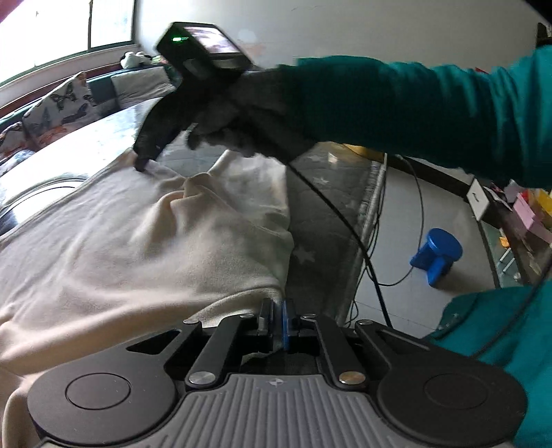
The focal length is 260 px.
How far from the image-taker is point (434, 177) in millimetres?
1911

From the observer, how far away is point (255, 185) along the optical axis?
0.300 metres

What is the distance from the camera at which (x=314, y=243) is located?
0.791ft

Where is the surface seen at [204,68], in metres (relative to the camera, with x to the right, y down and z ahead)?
(-0.062, -0.146, 0.173)

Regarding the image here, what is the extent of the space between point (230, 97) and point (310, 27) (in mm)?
2145

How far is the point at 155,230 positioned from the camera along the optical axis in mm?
219

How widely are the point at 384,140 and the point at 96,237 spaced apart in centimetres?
29.8

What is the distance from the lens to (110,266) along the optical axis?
0.607ft

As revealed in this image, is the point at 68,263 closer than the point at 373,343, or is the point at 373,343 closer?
the point at 373,343

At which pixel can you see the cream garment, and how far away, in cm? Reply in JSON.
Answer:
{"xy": [144, 241], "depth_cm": 21.0}

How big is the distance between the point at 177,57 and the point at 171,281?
0.192m

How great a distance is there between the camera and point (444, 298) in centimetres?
109.8

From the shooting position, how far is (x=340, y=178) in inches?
13.68

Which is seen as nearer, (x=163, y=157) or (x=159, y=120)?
(x=159, y=120)

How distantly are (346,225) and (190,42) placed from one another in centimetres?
23.8

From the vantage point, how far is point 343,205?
0.972 ft

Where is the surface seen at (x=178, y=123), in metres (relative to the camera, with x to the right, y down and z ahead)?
(-0.096, -0.113, 0.214)

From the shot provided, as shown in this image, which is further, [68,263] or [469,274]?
[469,274]
